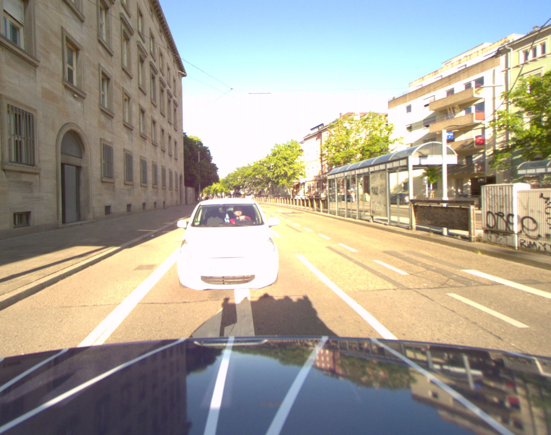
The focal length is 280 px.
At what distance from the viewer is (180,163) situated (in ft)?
120

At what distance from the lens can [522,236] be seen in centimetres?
686

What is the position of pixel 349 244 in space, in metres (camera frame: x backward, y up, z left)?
(-9.12, -0.81, -2.15)

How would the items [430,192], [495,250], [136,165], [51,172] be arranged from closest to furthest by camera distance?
[495,250] < [51,172] < [136,165] < [430,192]

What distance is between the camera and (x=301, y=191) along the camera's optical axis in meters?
74.3

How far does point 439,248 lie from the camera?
839cm

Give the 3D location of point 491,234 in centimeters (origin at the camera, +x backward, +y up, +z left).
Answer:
(-750, -36, -497)

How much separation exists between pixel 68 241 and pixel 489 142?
39.7 meters

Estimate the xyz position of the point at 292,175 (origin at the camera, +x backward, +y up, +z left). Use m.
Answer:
(-66.62, 10.21, -3.26)

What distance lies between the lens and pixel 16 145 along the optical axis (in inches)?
335

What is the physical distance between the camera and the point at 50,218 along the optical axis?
983 cm

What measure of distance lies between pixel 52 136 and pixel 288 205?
78.7 ft

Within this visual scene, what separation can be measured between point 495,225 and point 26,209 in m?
14.0

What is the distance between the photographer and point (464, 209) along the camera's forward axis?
26.3 ft

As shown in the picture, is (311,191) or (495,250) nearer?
(495,250)

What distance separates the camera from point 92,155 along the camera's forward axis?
12945 millimetres

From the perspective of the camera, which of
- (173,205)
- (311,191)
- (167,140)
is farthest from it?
(311,191)

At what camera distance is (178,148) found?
34937mm

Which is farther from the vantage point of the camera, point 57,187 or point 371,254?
point 57,187

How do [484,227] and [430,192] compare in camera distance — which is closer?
[484,227]

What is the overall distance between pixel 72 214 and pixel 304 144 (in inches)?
2587

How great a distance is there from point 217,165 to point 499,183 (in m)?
45.8

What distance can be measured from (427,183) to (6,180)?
36.7 meters
